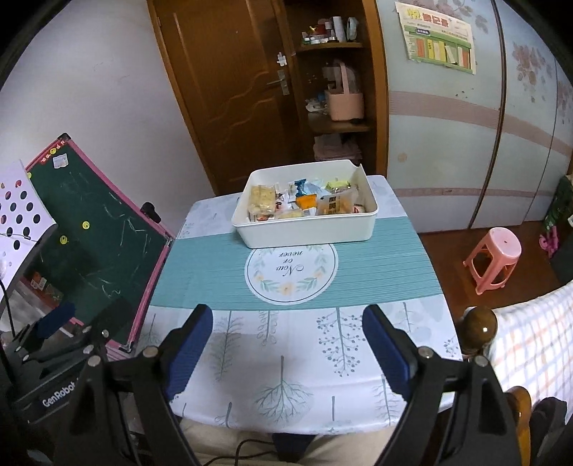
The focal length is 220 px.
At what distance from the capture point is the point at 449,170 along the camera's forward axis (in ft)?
2.916

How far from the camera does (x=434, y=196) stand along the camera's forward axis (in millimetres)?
1029

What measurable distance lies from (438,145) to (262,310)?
108.7 centimetres

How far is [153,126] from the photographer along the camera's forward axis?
102.0cm

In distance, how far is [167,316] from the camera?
426 mm

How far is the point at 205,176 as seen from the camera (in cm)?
170.1

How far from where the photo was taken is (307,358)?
324mm

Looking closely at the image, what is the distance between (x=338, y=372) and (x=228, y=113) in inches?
64.43

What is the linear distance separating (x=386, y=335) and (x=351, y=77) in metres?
1.095

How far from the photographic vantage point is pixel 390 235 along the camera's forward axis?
0.462m

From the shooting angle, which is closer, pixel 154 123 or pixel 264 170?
pixel 264 170

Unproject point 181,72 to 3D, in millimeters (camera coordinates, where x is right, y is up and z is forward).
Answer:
(-758, 1244, 1049)

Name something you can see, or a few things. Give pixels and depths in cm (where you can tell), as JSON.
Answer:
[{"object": "wooden bedpost", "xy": [480, 328]}, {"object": "table", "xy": [287, 358], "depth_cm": 32.9}, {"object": "white bin", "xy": [312, 231], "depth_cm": 45.0}, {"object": "green chalkboard easel", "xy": [97, 244]}, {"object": "pink stool", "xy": [494, 258]}]

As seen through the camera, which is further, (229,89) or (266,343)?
(229,89)

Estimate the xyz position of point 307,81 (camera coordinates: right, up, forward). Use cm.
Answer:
(13.2, 107.8, 112.5)

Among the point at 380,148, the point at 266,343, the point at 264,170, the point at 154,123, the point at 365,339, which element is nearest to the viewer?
the point at 365,339

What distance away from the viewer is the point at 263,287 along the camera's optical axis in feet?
1.432

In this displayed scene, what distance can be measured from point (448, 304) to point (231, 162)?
5.904 ft
